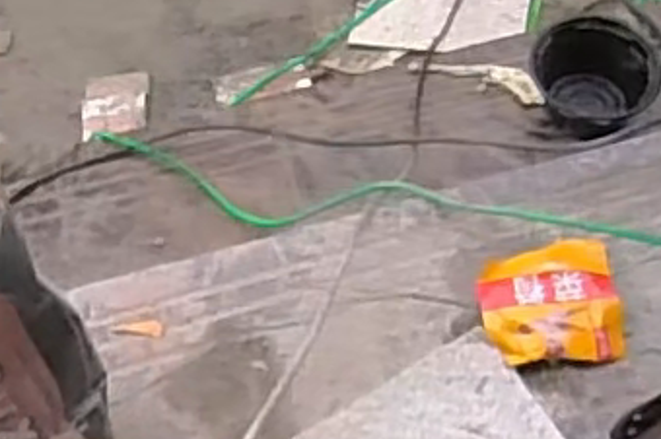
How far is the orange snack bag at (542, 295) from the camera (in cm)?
109.9
